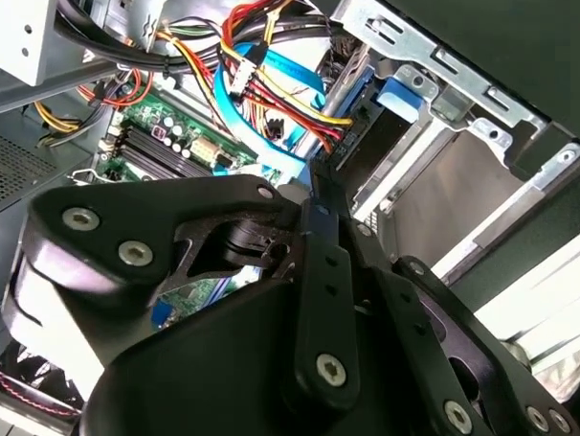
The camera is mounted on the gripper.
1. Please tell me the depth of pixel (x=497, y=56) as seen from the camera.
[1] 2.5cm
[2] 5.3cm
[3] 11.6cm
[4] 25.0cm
[3]
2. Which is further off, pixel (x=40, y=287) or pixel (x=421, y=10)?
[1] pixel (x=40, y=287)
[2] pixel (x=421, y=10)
[2]
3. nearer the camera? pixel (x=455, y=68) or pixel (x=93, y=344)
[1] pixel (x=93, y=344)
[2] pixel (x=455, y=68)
[1]
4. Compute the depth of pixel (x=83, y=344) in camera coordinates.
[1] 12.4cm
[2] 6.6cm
[2]
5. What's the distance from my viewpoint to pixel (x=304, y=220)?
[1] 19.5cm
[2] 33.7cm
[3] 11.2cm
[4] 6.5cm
[3]
